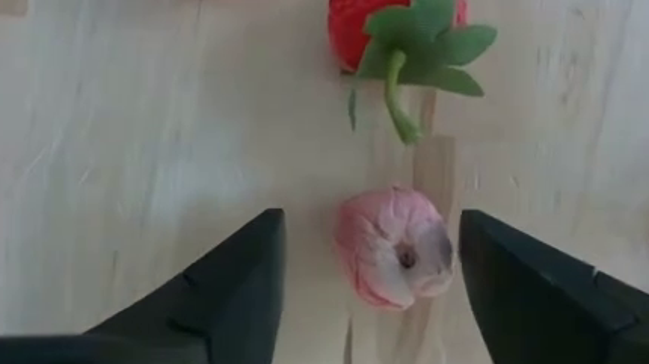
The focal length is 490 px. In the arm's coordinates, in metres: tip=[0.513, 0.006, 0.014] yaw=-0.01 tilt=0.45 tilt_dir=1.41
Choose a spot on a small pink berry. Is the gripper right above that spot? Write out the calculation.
Small pink berry: at (394, 248)
Where the gripper would land: (387, 232)
Error right in the picture ≈ 0.000 m
Error up in the picture ≈ -0.003 m
Picture right, in the arm's axes = (cos(yaw), sin(yaw)) = (cos(-0.01), sin(-0.01)) = (1.000, -0.010)
Picture up, in the arm's axes = (-sin(yaw), cos(yaw)) = (0.010, 1.000)
Move = error right × picture right + error up × picture up = 0.000 × (1.000, -0.010) + (-0.003) × (0.010, 1.000) = (0.000, -0.003) m
Goal = tip + move = (0.513, 0.006) + (0.000, -0.003) = (0.513, 0.003) m
Length of the move = √(0.000² + (-0.003)²) = 0.003 m
Lined up (within 0.02 m)? 0.003 < 0.02, so yes
